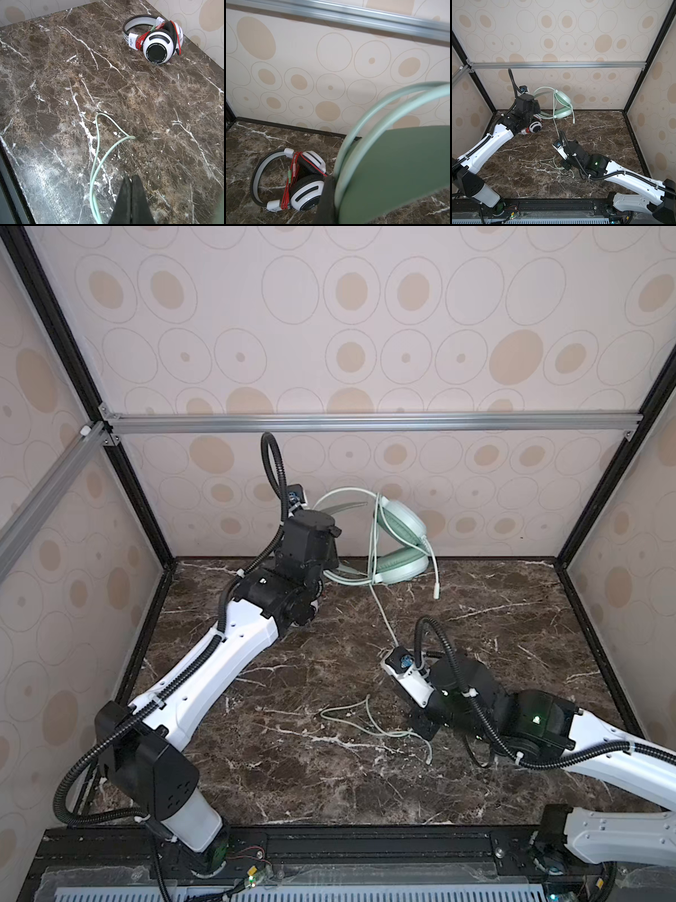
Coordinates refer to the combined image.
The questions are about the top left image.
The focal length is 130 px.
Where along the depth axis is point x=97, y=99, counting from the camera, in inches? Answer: about 14.6 inches
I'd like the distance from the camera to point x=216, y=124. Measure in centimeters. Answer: about 34.3 centimeters
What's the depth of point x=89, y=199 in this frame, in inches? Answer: about 11.0 inches
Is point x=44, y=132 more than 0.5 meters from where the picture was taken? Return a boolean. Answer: false
